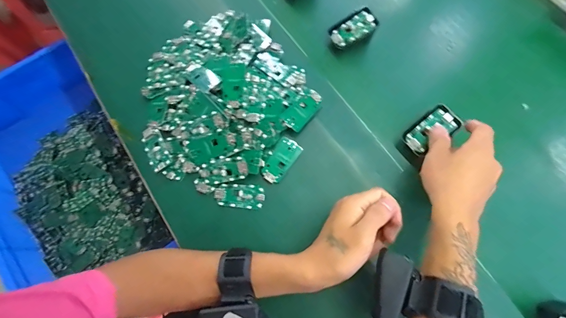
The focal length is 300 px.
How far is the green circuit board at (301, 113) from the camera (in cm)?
40.7
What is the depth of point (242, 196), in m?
0.389
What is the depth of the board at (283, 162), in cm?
39.9
